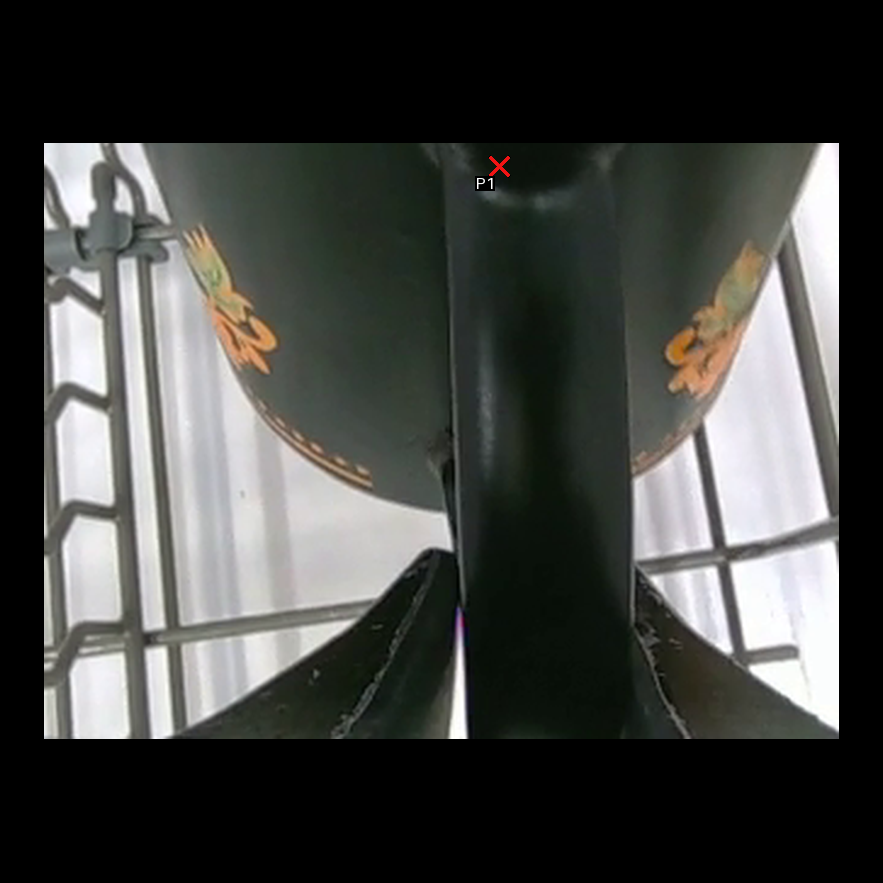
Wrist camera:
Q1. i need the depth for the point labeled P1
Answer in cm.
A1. 8.2

